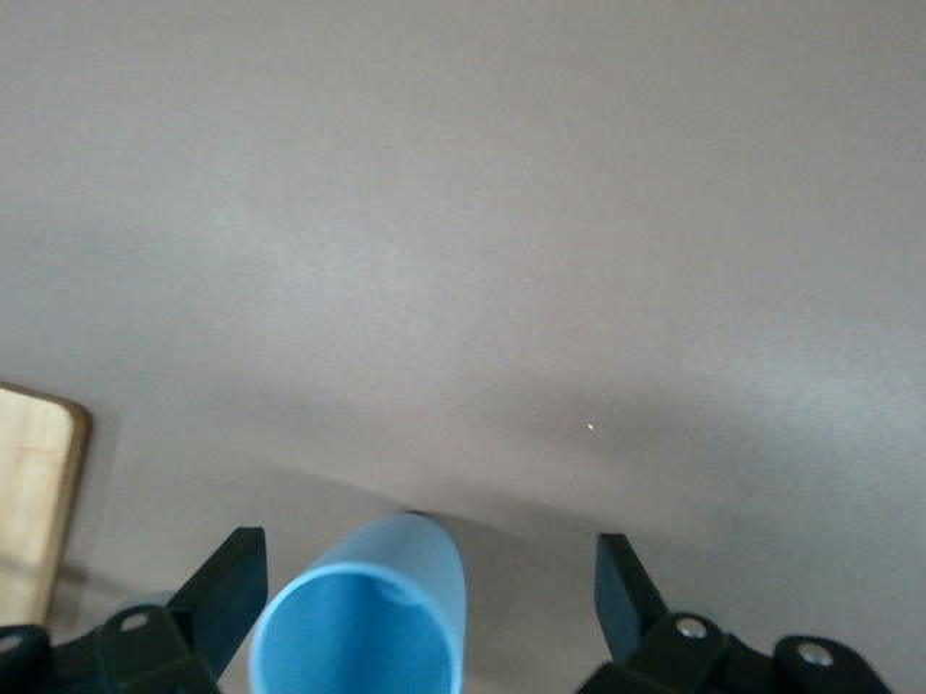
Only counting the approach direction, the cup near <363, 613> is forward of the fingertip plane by 0.11 meters.
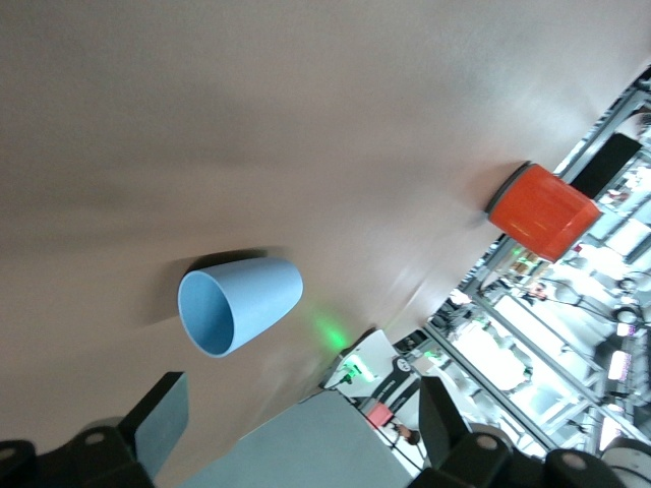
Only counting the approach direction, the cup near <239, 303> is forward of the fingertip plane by 0.17 meters.
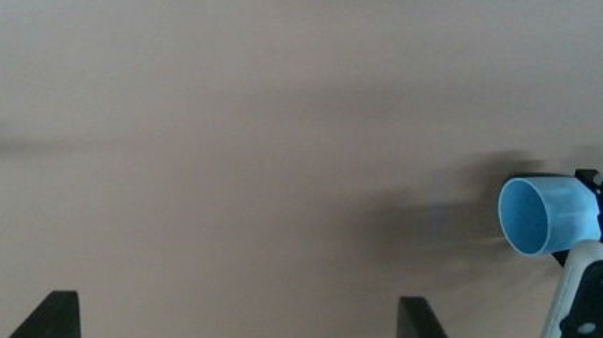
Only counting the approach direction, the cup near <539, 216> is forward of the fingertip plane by 0.33 meters.
